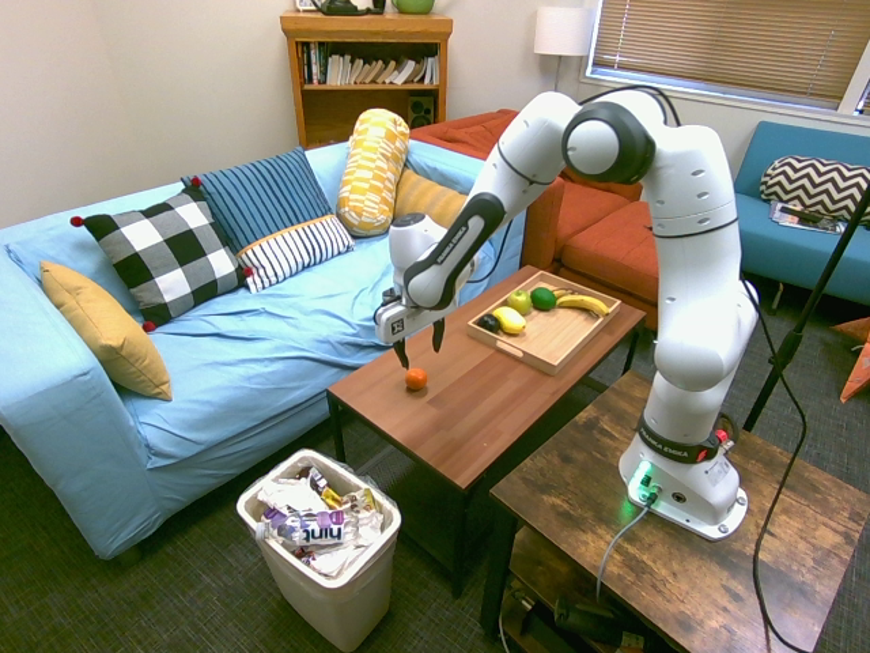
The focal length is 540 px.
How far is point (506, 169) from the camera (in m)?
0.830
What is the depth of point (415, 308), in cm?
111.8
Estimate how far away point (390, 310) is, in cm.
109.4
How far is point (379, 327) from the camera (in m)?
1.107
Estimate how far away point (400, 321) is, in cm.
112.0
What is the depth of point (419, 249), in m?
1.030
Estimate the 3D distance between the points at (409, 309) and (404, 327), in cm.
4.1
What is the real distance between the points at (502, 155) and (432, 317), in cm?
43.4
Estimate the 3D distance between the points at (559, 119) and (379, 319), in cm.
51.9
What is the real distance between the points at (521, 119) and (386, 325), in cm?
48.1
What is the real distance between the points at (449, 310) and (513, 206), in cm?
38.8
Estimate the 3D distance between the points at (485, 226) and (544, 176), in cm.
11.7
